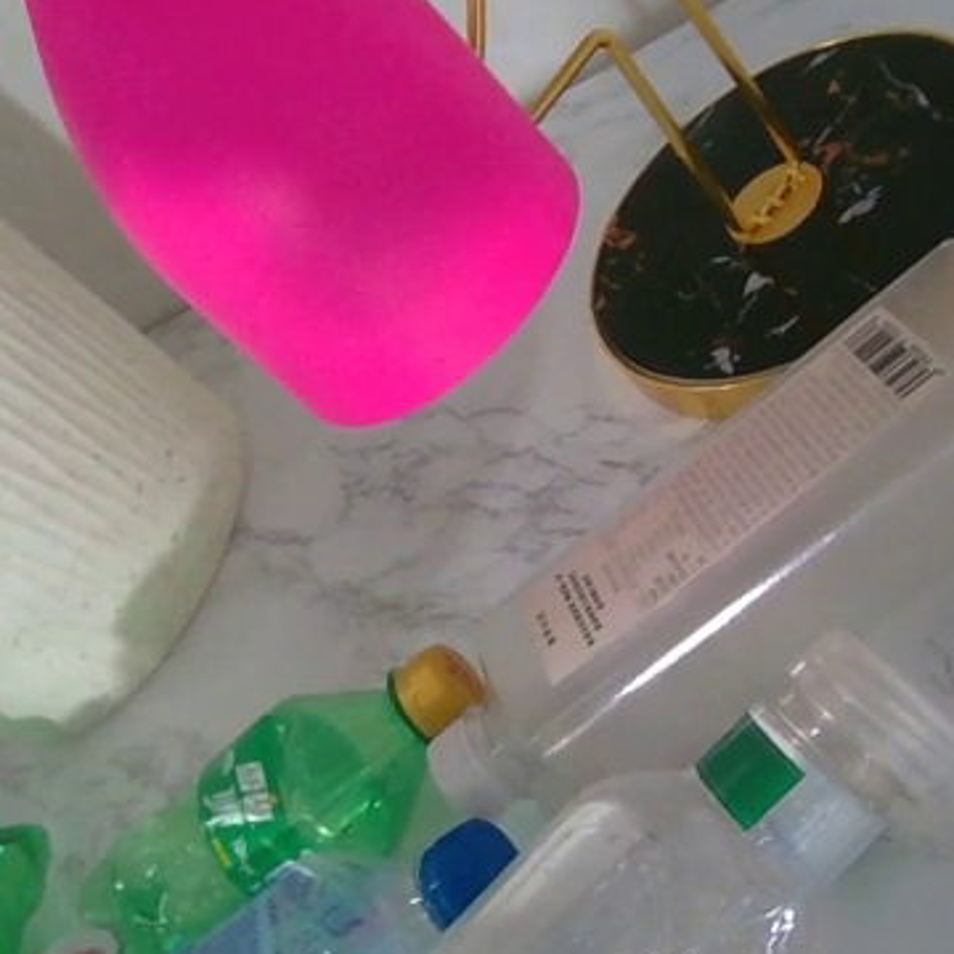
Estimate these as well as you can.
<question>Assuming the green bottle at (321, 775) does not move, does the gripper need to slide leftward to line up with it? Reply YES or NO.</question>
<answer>YES</answer>
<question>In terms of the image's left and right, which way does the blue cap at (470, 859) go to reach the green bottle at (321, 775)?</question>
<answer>left</answer>
